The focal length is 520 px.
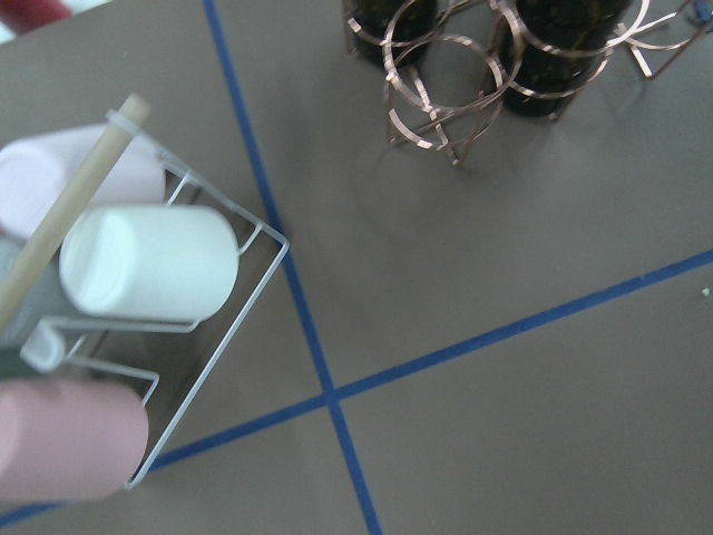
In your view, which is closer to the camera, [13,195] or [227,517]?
[13,195]

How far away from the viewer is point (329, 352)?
0.422 metres

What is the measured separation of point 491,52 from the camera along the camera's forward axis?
1.274 feet

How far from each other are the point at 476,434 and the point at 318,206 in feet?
0.735

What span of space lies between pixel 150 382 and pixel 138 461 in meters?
0.086

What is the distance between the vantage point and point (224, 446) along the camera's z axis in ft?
1.368

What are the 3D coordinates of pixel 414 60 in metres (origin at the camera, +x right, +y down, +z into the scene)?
(0.050, -0.180, 0.445)

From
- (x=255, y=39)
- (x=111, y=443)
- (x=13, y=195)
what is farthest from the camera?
(x=255, y=39)

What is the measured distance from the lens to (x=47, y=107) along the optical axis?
1.529ft

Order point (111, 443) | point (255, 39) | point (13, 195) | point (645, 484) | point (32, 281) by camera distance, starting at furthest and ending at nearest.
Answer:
1. point (255, 39)
2. point (645, 484)
3. point (111, 443)
4. point (13, 195)
5. point (32, 281)

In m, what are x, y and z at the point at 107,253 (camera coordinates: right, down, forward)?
(-0.136, -0.009, 0.282)

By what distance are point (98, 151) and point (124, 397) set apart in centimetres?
17.3

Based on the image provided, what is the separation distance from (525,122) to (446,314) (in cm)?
17.6

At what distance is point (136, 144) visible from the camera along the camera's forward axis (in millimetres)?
345

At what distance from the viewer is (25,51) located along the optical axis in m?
0.474

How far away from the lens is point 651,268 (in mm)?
414

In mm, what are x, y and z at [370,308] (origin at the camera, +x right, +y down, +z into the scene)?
(11, 31, 424)

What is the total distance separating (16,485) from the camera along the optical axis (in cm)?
28.3

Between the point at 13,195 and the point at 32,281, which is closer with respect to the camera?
the point at 32,281

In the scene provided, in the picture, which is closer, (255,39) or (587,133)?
(587,133)

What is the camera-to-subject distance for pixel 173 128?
45.5cm

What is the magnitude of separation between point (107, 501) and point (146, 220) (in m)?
0.260

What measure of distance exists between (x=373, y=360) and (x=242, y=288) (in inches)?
4.90
